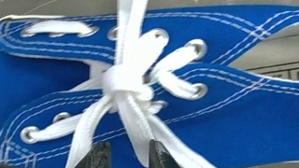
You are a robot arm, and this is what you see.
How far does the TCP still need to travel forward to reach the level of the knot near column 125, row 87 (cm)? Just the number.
1.0

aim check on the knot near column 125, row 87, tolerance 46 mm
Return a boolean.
true

